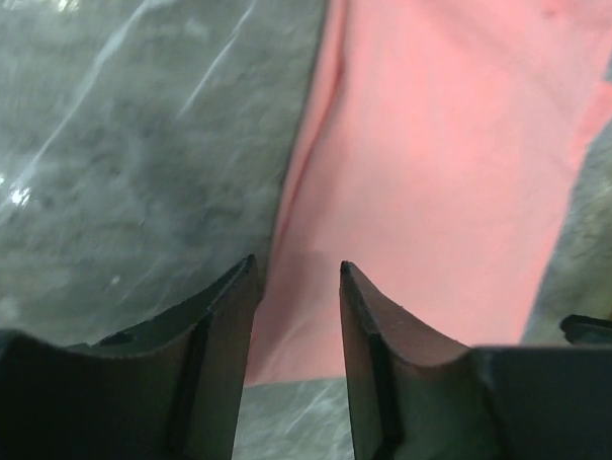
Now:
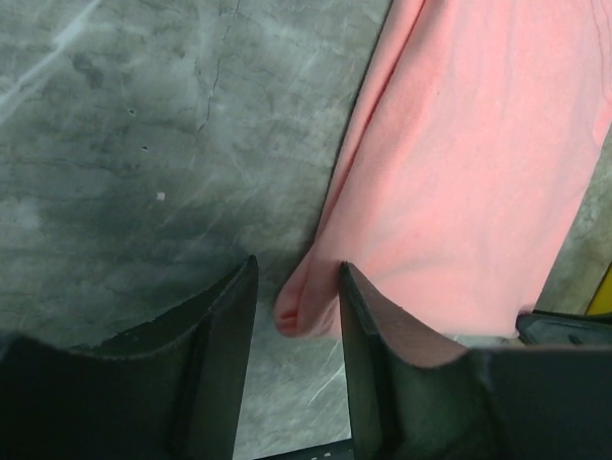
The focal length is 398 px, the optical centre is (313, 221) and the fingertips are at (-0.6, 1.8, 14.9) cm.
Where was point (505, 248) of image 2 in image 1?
[473, 282]
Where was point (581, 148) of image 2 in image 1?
[547, 179]
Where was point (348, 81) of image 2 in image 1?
[275, 163]
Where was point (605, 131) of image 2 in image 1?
[581, 155]
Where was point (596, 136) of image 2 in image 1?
[571, 162]
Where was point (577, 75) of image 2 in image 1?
[525, 117]
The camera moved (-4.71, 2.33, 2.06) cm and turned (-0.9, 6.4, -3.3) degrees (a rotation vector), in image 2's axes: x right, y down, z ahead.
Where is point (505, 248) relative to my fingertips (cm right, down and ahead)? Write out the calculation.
Same point in image 1: (473, 282)
Lens distortion: small
With the camera's turn undone = (473, 282) rotated by (0.9, -6.4, 3.3) degrees = (420, 281)
Shift in x = 420 - 505 = -85 px
Pixels from centre = 420 - 313 = 107 px
Depth = (focal length × move right - pixels from centre × move ahead) / shift = (398 × (-4.71) - 107 × 2.06) / (-85) = (-1874.58 - 220.42) / (-85) = -2095 / (-85) = 24.6 cm
Right of the camera = (x - centre x) × depth / focal length = (505 - 313) × 24.6 / 398 = 11.9 cm
Down from the camera = (y - centre y) × depth / focal length = (248 - 221) × 24.6 / 398 = 1.7 cm
From the fingertips = (right, down, depth) - fingertips = (11.9, 1.7, 24.6) - (-0.6, 1.8, 14.9) = (12.5, -0.1, 9.7) cm
Between the fingers? no
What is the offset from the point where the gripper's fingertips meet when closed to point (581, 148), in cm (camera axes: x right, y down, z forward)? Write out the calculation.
Same point in image 1: (547, 179)
Lens distortion: small
With the camera's turn undone = (547, 179) rotated by (0.9, -6.4, 3.3) degrees = (493, 187)
Shift in x = 493 - 581 = -88 px
Pixels from centre = 493 - 313 = 180 px
Depth = (focal length × move right - pixels from centre × move ahead) / shift = (398 × (-4.71) - 180 × 2.06) / (-88) = (-1874.58 - 370.8) / (-88) = -2245.38 / (-88) = 25.5 cm
Right of the camera ≈ 17.4 cm
Down from the camera ≈ -4.7 cm
From the fingertips = (right, down, depth) - fingertips = (17.4, -4.7, 25.5) - (-0.6, 1.8, 14.9) = (18.0, -6.5, 10.6) cm
Between the fingers? no
